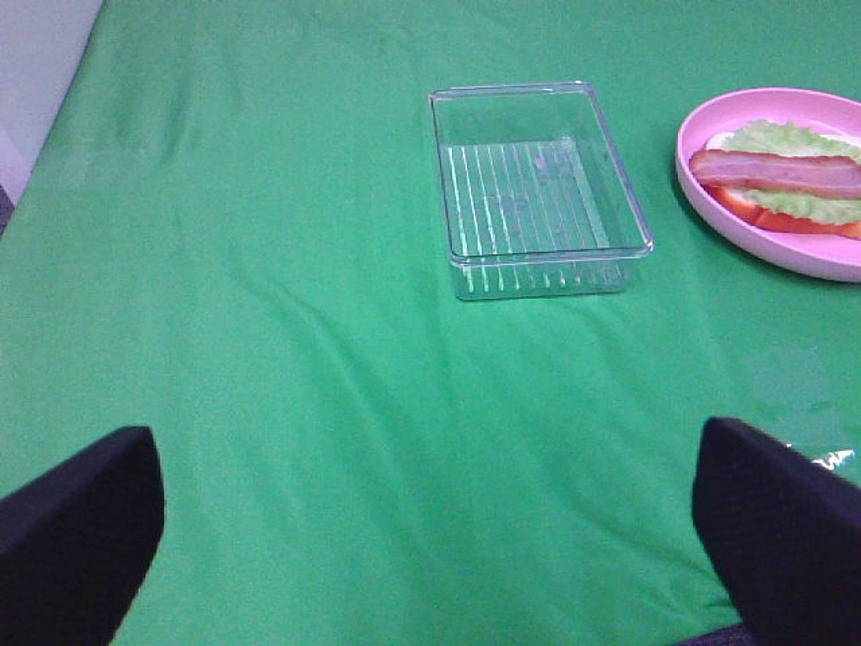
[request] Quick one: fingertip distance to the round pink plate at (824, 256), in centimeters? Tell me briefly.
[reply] About 42.7 cm straight-line.
